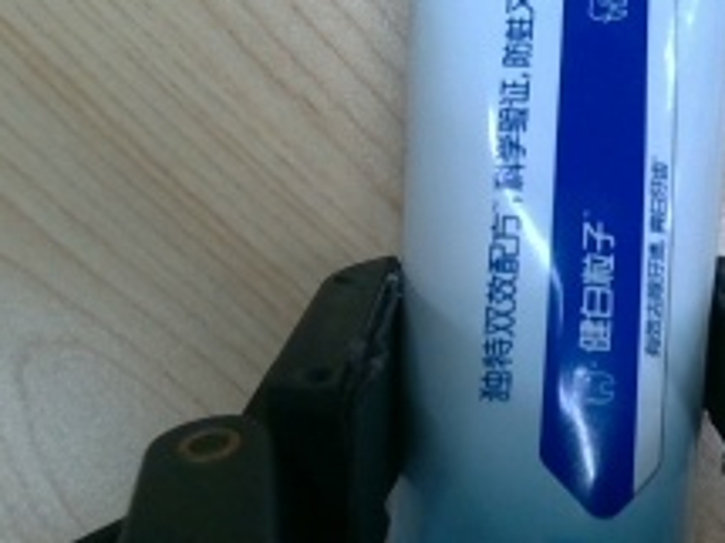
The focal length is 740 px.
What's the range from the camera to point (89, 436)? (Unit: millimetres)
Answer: ~124mm
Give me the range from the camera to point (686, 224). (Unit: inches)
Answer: ~3in
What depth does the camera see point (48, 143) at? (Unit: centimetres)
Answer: ~13cm
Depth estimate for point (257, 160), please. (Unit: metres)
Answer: ~0.12m
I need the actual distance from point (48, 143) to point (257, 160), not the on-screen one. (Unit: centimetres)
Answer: ~3cm
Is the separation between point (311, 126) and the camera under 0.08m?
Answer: nope
